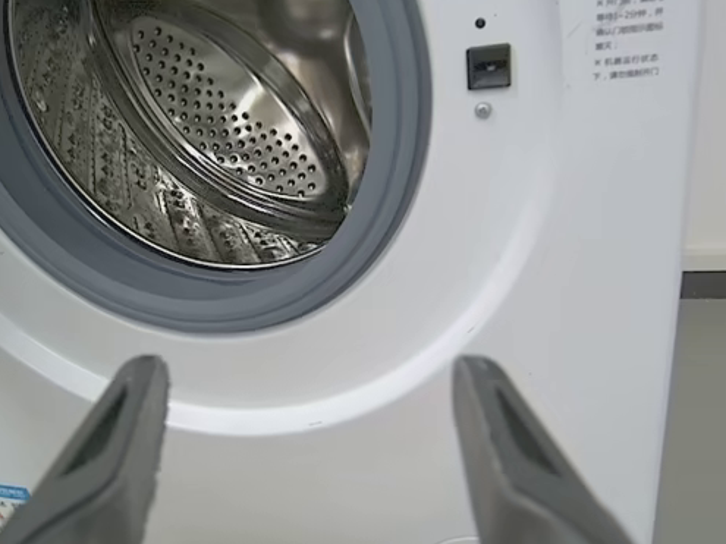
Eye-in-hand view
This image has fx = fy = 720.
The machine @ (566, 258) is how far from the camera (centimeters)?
41.7

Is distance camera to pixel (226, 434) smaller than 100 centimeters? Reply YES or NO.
YES

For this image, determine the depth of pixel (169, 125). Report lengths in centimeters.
80.5

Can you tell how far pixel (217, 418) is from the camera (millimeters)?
547

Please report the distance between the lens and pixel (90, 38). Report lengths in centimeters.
77.8

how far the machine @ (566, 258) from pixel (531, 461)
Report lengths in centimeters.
33.9

